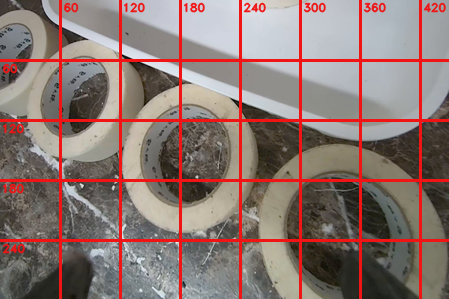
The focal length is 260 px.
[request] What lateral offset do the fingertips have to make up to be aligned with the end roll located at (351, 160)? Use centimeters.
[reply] 9.4cm right
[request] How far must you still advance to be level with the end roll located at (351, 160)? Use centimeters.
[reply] 9.3cm
